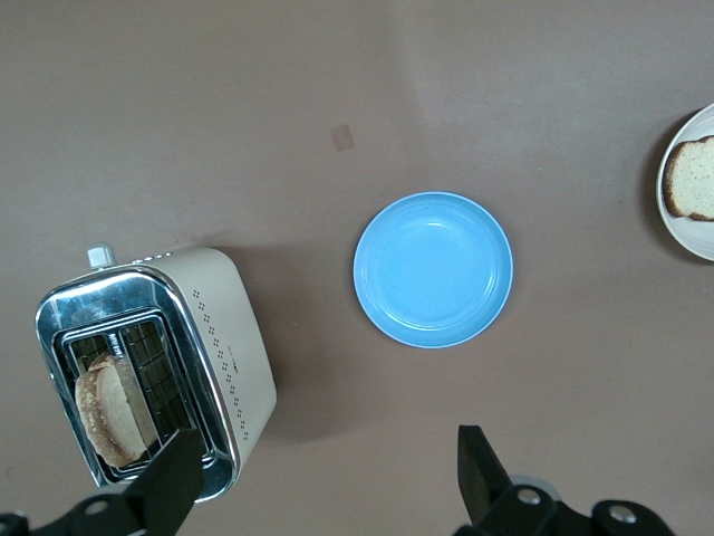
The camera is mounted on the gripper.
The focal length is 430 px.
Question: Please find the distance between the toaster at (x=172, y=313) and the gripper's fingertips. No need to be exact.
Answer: approximately 0.29 m

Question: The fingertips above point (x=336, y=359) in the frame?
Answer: no

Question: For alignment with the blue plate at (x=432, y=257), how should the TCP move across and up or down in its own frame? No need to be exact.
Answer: right 0.10 m, up 0.05 m

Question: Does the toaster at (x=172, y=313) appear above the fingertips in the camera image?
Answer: yes

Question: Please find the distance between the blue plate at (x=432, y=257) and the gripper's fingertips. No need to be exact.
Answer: approximately 0.41 m

